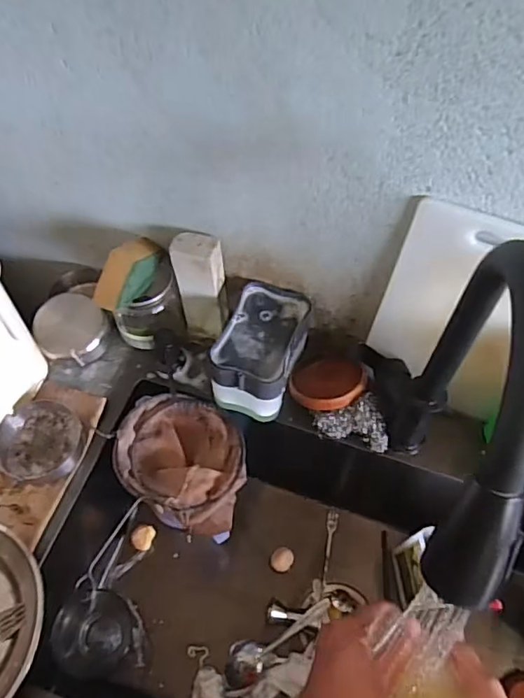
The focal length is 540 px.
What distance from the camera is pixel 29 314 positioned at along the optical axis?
2.417 feet

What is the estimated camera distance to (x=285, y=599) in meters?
0.791

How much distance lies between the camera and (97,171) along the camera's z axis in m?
0.616

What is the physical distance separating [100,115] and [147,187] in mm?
91

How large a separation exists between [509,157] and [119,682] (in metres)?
0.774

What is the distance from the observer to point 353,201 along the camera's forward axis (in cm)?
52.5

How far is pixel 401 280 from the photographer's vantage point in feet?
1.848

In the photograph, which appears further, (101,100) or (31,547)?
(31,547)

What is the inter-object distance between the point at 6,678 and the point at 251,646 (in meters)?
0.335

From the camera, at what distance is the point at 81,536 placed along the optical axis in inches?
31.07

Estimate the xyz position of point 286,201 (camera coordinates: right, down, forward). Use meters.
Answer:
(0.025, -0.153, 0.557)

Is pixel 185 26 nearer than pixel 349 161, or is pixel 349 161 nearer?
pixel 185 26

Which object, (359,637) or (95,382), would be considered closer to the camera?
(359,637)

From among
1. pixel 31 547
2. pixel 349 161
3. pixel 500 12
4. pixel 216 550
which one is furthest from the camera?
pixel 216 550

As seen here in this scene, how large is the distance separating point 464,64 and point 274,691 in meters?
0.747

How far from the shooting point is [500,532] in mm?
327

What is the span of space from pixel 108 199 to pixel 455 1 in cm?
42.9

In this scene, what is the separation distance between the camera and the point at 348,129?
461 mm

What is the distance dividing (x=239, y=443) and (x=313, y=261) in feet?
0.775

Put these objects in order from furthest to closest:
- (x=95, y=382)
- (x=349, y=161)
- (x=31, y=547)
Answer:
1. (x=95, y=382)
2. (x=31, y=547)
3. (x=349, y=161)

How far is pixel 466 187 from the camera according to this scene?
1.546 ft

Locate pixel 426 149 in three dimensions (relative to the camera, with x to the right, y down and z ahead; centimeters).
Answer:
(13.9, -16.9, 45.3)

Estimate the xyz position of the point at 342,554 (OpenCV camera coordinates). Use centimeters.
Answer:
(12.1, 31.1, 81.1)
